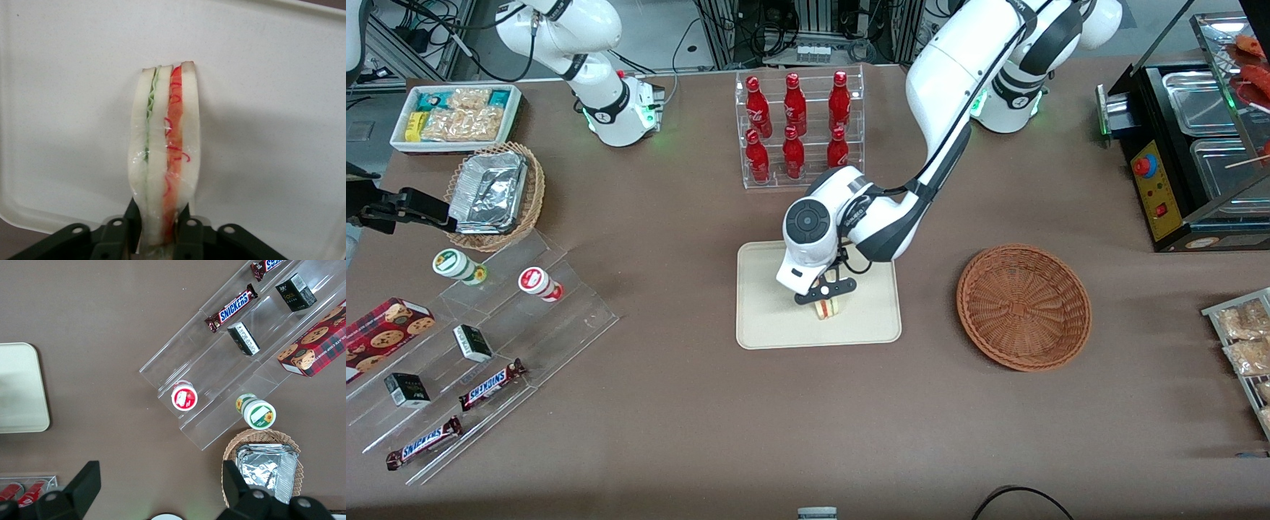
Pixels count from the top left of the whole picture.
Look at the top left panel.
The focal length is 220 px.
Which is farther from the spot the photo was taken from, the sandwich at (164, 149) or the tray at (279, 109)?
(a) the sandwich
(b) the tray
b

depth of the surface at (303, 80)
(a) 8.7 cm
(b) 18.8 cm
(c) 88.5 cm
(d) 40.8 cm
b

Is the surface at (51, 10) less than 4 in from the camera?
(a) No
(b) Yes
a

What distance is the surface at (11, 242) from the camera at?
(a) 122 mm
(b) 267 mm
b

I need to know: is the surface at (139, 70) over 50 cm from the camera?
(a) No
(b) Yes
a

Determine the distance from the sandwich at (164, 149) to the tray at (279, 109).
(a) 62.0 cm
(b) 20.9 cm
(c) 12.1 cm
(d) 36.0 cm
c

